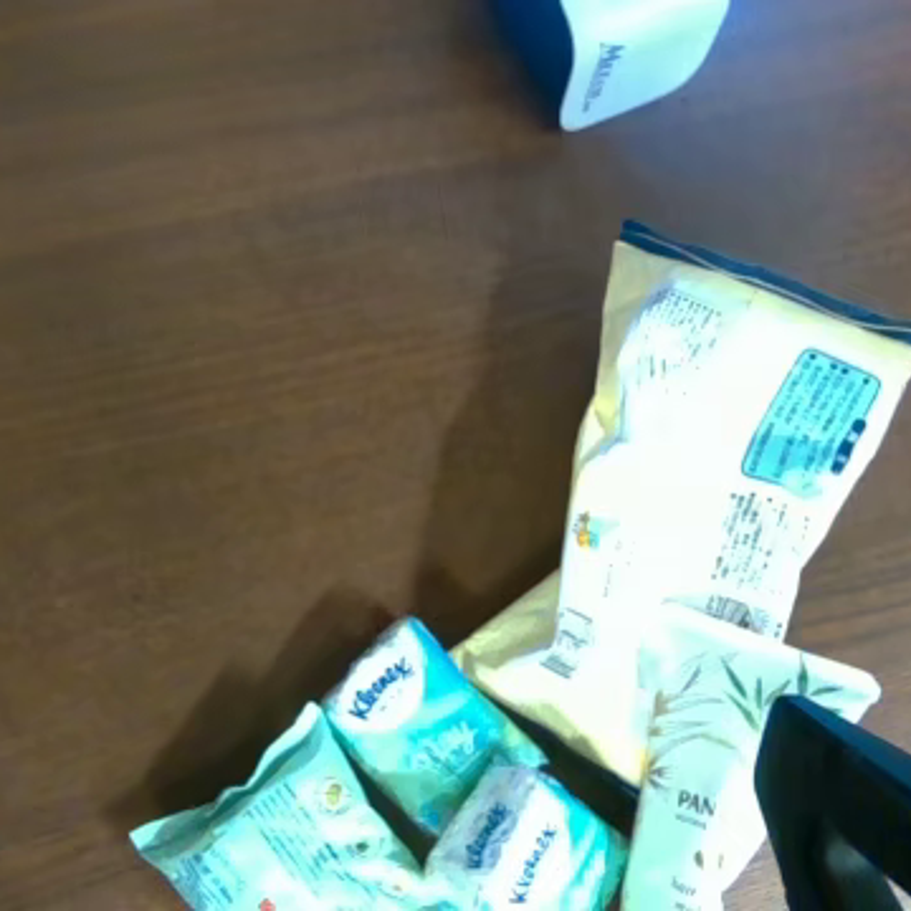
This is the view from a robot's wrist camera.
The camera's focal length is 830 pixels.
The separation between the fingertips and the pale green wipes pack at pixel column 287, row 846 measures 22.1 cm.
